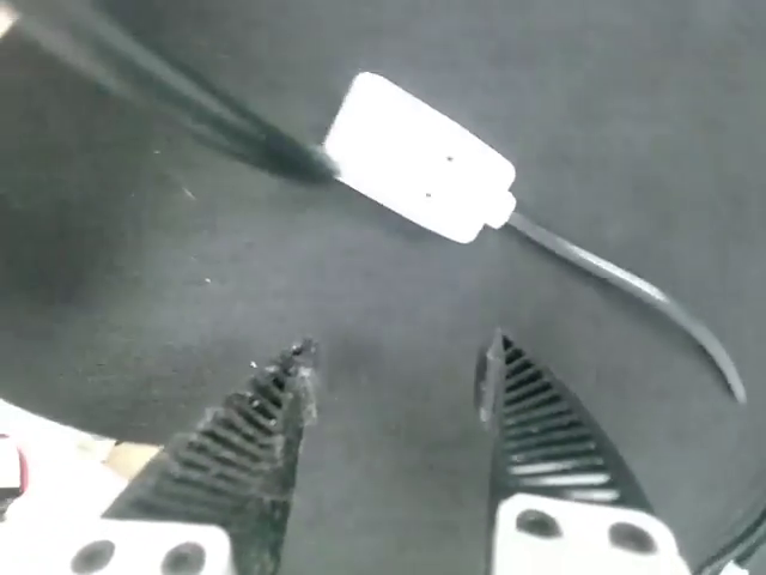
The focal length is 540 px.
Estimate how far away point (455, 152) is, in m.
0.16
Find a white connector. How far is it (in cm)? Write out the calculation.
Pixel: (397, 150)
Edge pixels: (337, 114), (507, 216)
Size in pixels = √((507 - 337)² + (216 - 114)²) = 198 px
True size ≈ 6.2 cm
Distance from the camera = focal length · true size / size in pixels = 540 · 6.2 / 198 = 16.9 cm
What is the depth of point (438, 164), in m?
0.16
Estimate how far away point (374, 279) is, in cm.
18.6
